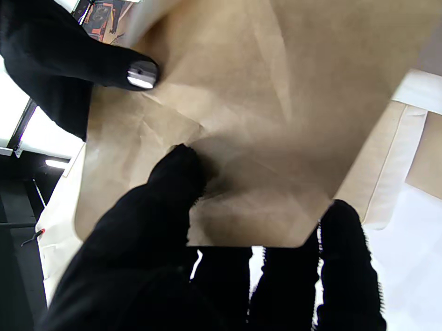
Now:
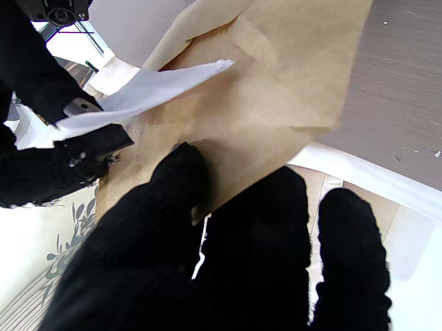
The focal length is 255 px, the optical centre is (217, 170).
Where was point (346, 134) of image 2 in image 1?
[437, 53]
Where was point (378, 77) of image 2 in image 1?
out of view
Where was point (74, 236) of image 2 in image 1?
hidden
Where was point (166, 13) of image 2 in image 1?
out of view
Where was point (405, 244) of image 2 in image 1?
out of view
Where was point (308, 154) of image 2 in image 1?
hidden
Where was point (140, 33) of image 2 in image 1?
out of view
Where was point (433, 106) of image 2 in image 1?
out of view
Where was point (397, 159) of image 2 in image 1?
out of view
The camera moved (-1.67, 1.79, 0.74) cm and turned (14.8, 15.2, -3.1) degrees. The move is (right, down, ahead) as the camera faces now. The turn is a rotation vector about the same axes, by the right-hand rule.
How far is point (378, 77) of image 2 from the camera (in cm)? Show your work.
In image 1: out of view, so can't triangulate
Estimated depth ≈ 32.5 cm
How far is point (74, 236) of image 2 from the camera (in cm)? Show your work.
In image 1: hidden, so can't triangulate
Estimated depth ≈ 68.5 cm
